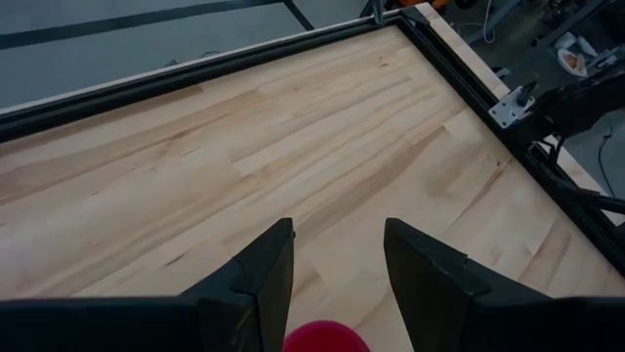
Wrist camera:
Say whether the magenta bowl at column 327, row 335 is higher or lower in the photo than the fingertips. In the photo, the magenta bowl at column 327, row 335 appears lower than the fingertips.
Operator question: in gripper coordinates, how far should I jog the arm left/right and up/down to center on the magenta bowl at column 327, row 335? Move 3 millimetres right and 215 millimetres down.
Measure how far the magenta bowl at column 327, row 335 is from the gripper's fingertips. The gap is 268 millimetres.
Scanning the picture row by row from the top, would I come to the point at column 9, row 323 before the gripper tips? No.
